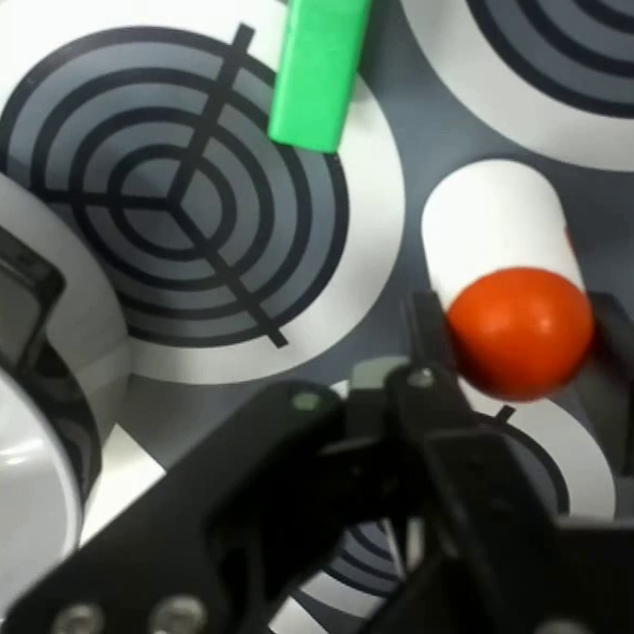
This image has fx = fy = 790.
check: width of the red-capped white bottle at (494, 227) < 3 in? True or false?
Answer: True
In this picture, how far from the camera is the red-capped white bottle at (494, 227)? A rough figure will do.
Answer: The depth is 17 cm.
